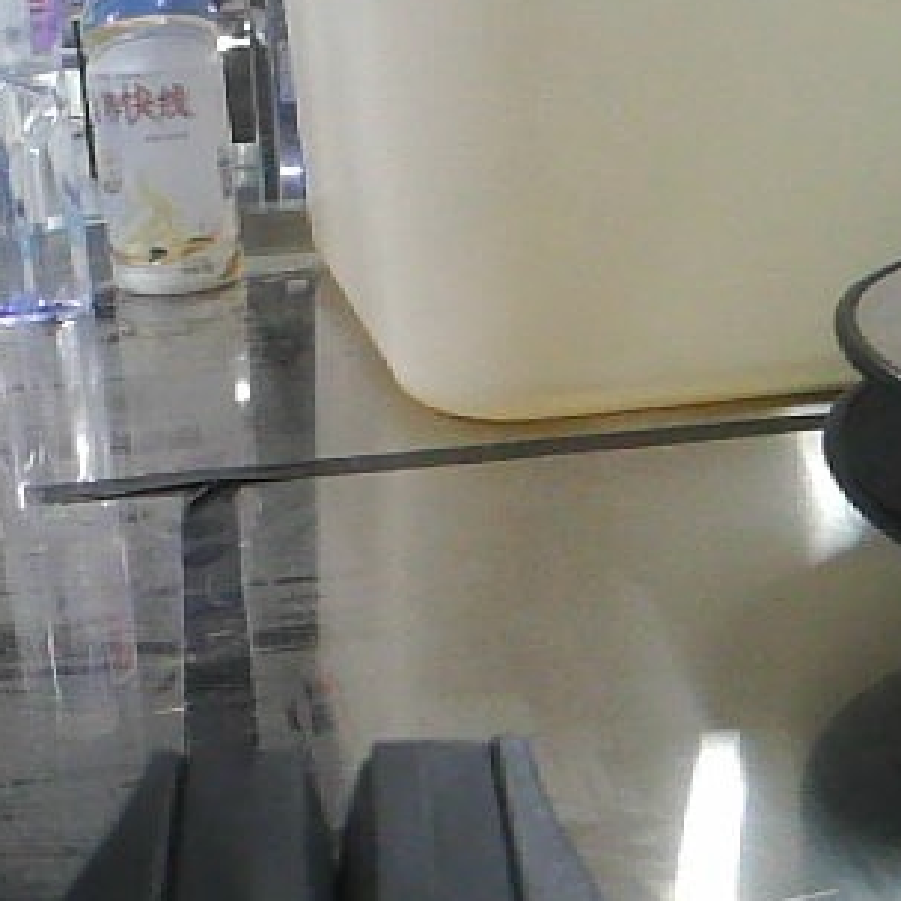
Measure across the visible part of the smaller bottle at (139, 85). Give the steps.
Real span ≈ 6.2 cm
Edge pixels: (88, 92), (220, 76)
Span in pixels = √((220 − 88)² + (92 − 76)²) = 133 px
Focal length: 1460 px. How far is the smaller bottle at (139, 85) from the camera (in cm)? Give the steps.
Distance from the camera = focal length × real span ÷ span in pixels = 1460 × 6.2 ÷ 133 = 68.1 cm
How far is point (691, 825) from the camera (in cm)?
28.7
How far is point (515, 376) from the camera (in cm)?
49.5
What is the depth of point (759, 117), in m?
0.453
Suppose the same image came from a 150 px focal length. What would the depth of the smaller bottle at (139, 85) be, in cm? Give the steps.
Distance from the camera = focal length × real span ÷ span in pixels = 150 × 6.2 ÷ 133 = 7.0 cm
